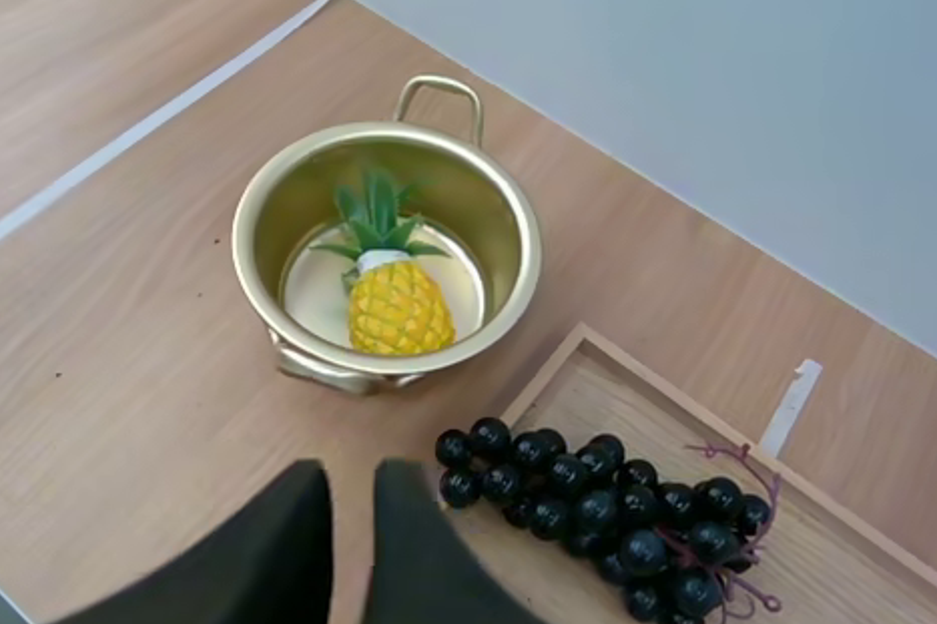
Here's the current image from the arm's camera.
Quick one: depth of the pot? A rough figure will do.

47 centimetres

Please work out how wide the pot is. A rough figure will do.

16 centimetres

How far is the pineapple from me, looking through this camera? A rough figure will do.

41 centimetres

